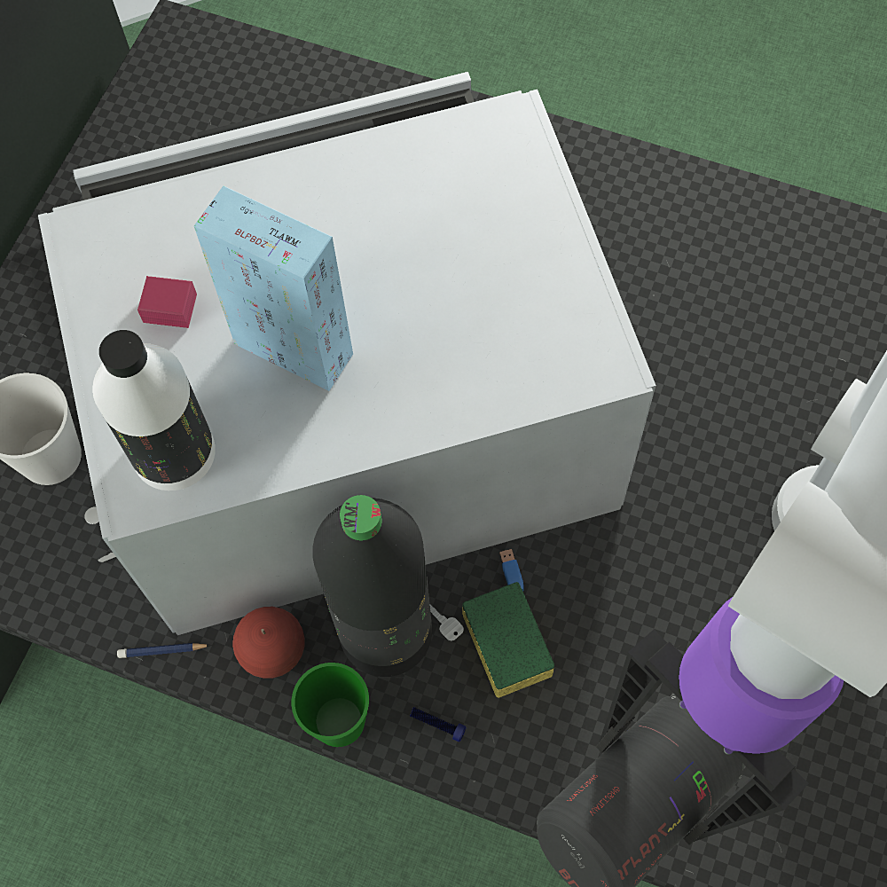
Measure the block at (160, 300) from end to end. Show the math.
Physical span ≈ 4.3 cm
Edge pixels: (140, 298), (193, 305)
Apparent span = √((193 - 140)² + (305 - 298)²) = 53 px
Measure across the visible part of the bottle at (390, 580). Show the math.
Physical span ≈ 8.5 cm
Edge pixels: (326, 602), (425, 569)
Apparent span = √((425 - 326)² + (602 - 569)²) = 104 px
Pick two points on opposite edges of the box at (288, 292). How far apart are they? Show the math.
Physical span ≈ 12.6 cm
Edge pixels: (202, 250), (347, 322)
Apparent span = √((347 - 202)² + (322 - 250)²) = 162 px
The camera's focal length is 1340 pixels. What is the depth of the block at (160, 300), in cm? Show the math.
Depth = focal length × physical span / apparent span = 1340 × 4.3 / 53 = 108.7 cm
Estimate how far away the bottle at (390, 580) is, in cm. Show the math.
Depth = focal length × physical span / apparent span = 1340 × 8.5 / 104 = 109.5 cm
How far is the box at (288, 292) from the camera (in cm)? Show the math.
Depth = focal length × physical span / apparent span = 1340 × 12.6 / 162 = 104.2 cm
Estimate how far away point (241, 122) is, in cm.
145.3
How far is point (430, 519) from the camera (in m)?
1.192
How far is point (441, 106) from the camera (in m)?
1.445
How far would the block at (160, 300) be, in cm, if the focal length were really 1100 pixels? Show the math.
Depth = focal length × physical span / apparent span = 1100 × 4.3 / 53 = 89.2 cm
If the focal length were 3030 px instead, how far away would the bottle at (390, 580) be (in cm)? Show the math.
Depth = focal length × physical span / apparent span = 3030 × 8.5 / 104 = 247.6 cm
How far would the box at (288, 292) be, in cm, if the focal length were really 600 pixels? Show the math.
Depth = focal length × physical span / apparent span = 600 × 12.6 / 162 = 46.7 cm
